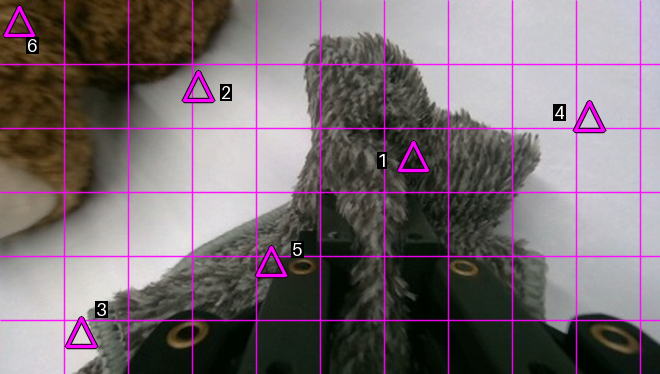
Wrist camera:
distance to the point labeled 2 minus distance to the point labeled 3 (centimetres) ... 5
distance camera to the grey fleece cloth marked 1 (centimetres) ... 10
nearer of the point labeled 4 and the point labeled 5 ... point labeled 5
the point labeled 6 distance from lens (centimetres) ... 13
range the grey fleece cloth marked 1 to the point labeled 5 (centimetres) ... 5
